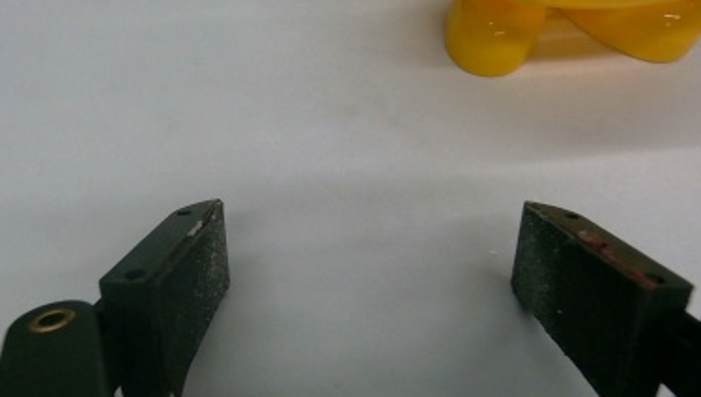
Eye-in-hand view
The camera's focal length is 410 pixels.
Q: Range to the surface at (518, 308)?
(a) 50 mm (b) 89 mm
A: (b) 89 mm
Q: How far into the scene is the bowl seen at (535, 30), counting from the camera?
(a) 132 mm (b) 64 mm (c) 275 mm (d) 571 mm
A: (a) 132 mm
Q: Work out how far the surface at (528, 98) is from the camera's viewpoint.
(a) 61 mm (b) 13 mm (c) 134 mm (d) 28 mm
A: (c) 134 mm
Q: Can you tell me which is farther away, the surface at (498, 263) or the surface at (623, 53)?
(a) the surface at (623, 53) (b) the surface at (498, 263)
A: (a) the surface at (623, 53)
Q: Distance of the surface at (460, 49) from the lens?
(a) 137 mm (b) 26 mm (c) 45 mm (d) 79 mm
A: (a) 137 mm
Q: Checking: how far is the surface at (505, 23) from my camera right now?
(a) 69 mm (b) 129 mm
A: (b) 129 mm
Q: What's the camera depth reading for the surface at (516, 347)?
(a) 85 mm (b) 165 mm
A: (a) 85 mm
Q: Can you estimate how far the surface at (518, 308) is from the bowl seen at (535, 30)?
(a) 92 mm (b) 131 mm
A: (a) 92 mm
